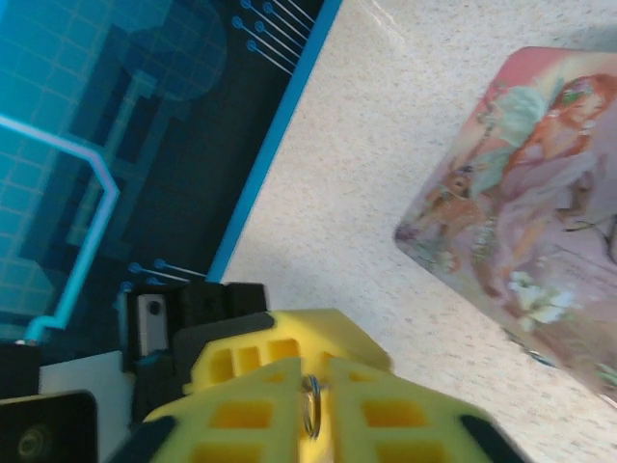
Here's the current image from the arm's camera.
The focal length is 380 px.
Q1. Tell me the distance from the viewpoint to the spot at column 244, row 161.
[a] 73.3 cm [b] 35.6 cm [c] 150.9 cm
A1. [a]

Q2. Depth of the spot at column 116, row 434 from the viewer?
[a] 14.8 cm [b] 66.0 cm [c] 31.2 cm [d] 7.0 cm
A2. [a]

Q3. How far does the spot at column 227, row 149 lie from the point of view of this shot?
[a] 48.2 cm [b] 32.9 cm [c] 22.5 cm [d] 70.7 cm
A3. [d]

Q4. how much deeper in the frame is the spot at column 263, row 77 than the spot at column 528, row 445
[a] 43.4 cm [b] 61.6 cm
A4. [a]

